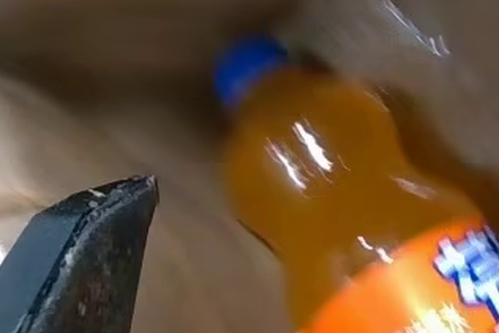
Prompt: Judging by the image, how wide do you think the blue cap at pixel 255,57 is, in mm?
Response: Roughly 24 millimetres.

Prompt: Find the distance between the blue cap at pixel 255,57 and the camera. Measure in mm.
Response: Roughly 190 millimetres.

